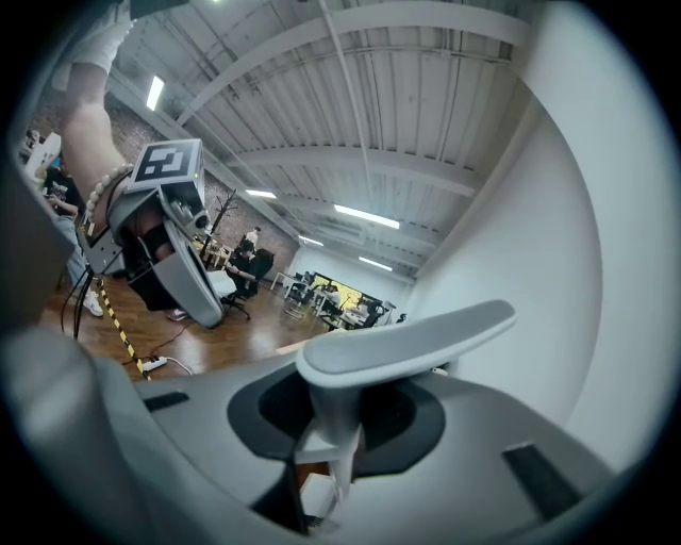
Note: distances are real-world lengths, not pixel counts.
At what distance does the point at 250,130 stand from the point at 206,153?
1.77 metres

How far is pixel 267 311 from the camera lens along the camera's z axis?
322.7 cm

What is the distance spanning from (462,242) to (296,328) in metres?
3.31

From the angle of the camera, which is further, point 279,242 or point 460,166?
point 279,242

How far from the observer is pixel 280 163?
2.60 metres

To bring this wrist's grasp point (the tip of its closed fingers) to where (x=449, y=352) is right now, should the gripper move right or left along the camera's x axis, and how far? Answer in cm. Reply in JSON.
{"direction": "right", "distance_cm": 5.7}

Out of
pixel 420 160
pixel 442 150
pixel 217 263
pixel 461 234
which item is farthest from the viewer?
pixel 217 263

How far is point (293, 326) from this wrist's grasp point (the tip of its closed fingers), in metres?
3.44

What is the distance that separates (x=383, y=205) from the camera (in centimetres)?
314.3

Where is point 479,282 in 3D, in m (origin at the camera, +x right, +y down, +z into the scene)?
(1.223, 0.114, 1.130)

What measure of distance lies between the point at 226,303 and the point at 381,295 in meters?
3.89

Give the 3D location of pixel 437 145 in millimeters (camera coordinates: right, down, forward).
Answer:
(1167, -1471, 1427)

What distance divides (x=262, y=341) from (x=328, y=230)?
373.2 centimetres

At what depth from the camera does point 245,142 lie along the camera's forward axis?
2.60 metres

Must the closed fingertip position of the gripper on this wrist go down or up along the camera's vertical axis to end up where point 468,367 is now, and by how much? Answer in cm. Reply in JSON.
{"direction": "down", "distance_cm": 59.7}

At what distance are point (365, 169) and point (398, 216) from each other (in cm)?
169.4

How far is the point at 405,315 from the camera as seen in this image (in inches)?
146.08

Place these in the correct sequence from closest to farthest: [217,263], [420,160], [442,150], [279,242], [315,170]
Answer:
[442,150]
[420,160]
[315,170]
[217,263]
[279,242]

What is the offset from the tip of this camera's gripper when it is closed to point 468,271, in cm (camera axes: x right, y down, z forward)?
(137.6, -2.8, 131.3)

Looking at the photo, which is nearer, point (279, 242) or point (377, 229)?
point (377, 229)

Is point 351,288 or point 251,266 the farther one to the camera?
point 351,288

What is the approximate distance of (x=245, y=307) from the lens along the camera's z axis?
2.75m

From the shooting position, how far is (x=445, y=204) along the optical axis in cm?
228.4

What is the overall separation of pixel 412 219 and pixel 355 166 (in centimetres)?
176.1

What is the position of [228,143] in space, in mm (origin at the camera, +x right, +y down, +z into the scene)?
(-2604, -2972, 2710)

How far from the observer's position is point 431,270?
3242mm

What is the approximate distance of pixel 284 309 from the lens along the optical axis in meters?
3.99
